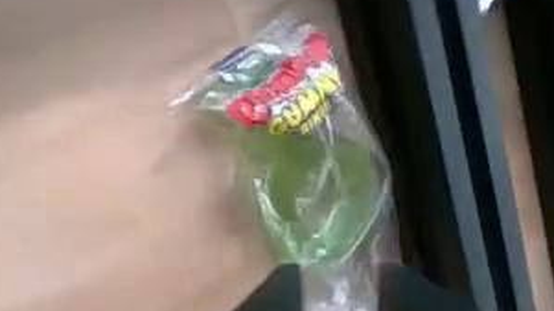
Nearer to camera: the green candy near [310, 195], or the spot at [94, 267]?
the spot at [94, 267]

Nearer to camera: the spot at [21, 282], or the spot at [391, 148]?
the spot at [21, 282]

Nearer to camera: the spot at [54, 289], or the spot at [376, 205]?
the spot at [54, 289]

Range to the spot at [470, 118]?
The spot at [470, 118] sits about 12.9 centimetres away.

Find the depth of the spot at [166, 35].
About 11.0 centimetres from the camera.

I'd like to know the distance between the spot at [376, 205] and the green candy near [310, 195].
It comes to 1.6 centimetres.

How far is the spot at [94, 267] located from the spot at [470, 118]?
Close to 8.2 centimetres.

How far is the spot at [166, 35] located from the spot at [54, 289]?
Looks like 4.9 centimetres.

